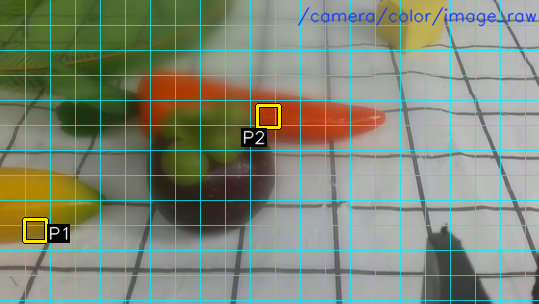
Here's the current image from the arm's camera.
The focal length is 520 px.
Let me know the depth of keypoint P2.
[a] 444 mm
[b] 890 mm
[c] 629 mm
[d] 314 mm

[d]

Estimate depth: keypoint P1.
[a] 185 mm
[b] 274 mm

[b]

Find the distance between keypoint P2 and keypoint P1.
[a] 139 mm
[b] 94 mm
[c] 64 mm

[a]

